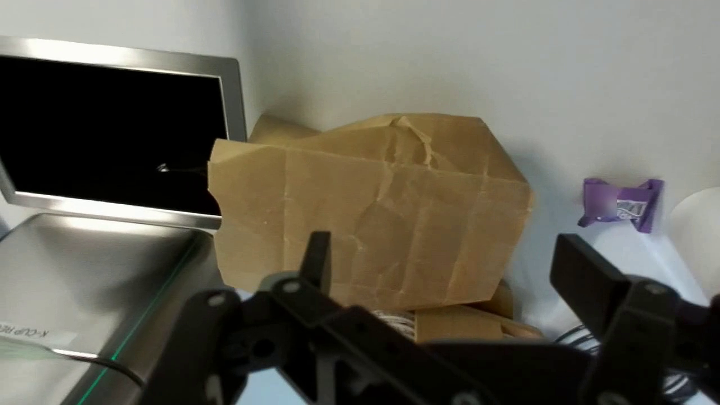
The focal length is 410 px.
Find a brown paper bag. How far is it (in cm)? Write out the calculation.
Position in the image: (406, 181)
Edge pixels: (221, 214), (530, 209)
Size in the image = √((530 − 221)² + (214 − 209)²) = 309 px
Physical size ≈ 23.8 cm
Distance from the camera = focal length × physical size / size in the image = 410 × 23.8 / 309 = 31.6 cm
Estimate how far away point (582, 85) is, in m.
0.32
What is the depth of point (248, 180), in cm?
31.4
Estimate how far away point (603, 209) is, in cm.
35.8
